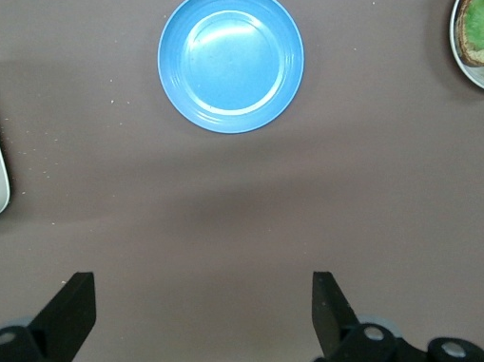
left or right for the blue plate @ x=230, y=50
right
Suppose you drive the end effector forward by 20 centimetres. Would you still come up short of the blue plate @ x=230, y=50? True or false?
true
